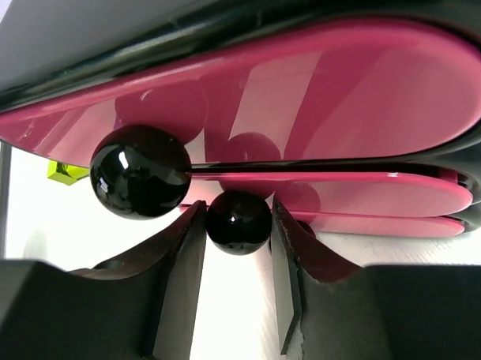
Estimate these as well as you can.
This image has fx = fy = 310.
Operator: To pass between the dark round knob located at (238,222) and the larger-looking knob located at (140,171) without going around either, which side of the dark round knob located at (238,222) should the fingers skim past, right or left?
[1] left [2] right
Robot: [1] left
Operator: If the arm was aimed at the larger-looking knob located at (140,171) but stopped at the dark round knob located at (238,222), on which side of its target did it miss, left or right?
[1] left [2] right
Robot: [2] right
